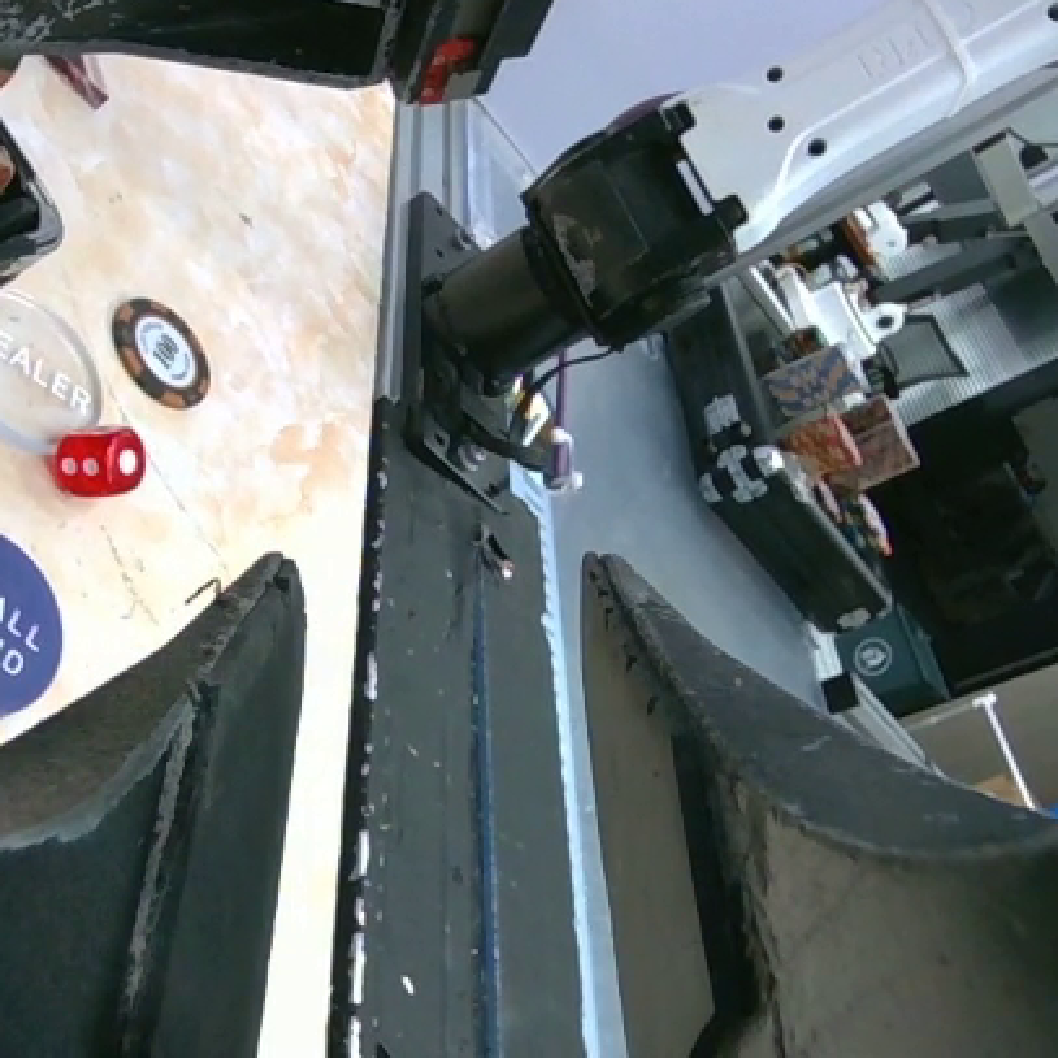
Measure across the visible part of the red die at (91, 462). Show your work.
Real size ≈ 2.5 cm
Edges: (50, 462), (146, 462)
Size in pixels = 146 - 50 = 96 px
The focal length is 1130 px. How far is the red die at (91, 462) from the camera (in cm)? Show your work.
Depth = focal length * real size / size in pixels = 1130 * 2.5 / 96 = 29.4 cm
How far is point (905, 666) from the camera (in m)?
3.95
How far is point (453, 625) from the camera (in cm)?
44.5
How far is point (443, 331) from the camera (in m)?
0.54
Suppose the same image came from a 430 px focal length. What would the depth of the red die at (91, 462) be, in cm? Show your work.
Depth = focal length * real size / size in pixels = 430 * 2.5 / 96 = 11.2 cm
